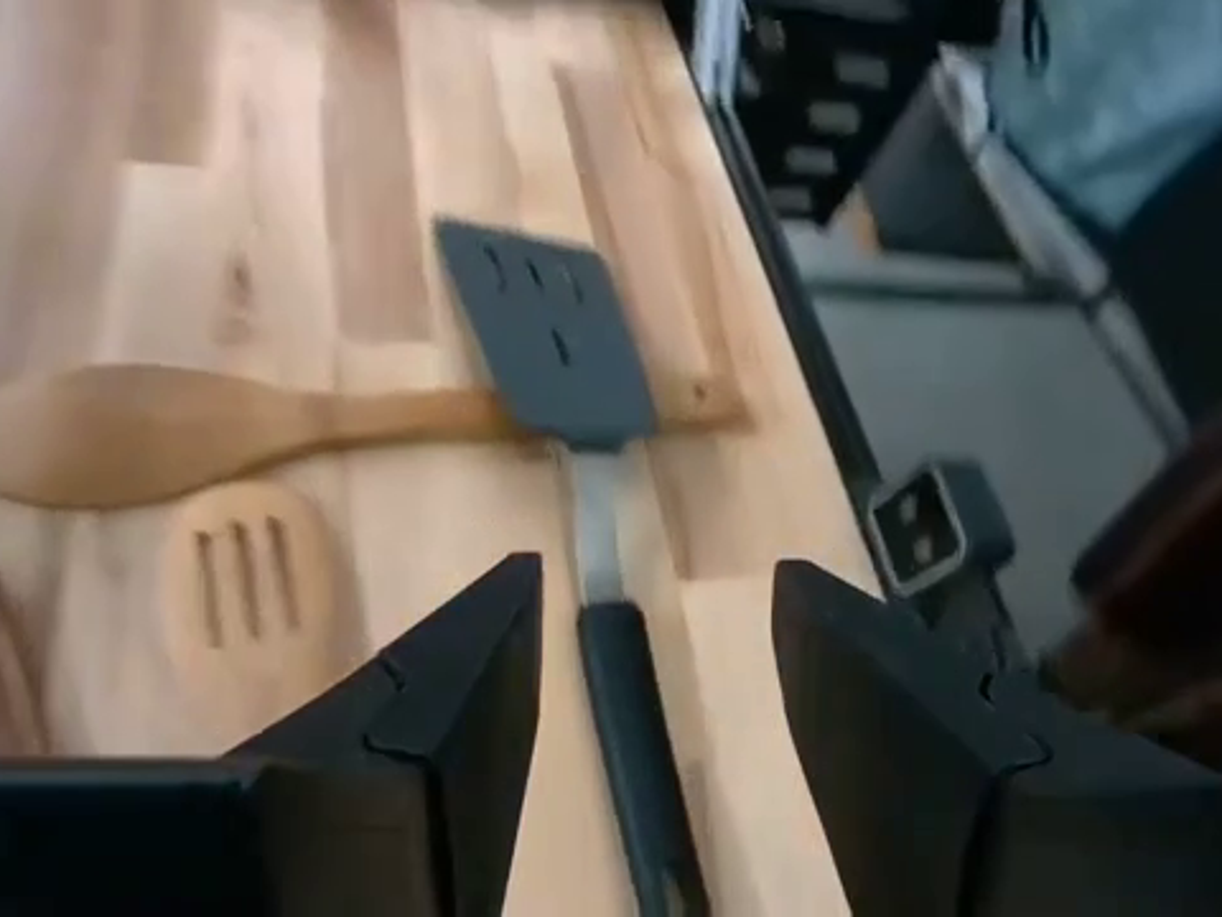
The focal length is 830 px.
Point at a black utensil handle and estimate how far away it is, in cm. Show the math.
Position in the image: (614, 640)
Edge pixels: (607, 768), (671, 754)
Span in the image = sqrt((671 - 607)^2 + (768 - 754)^2) = 66 px
True span ≈ 2.3 cm
Distance from the camera = focal length * true span / span in the image = 830 * 2.3 / 66 = 28.9 cm
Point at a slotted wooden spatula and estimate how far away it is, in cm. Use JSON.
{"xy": [263, 640], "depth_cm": 27.5}
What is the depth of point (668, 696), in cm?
31.0
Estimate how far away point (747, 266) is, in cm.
45.0
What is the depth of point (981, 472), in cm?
33.8
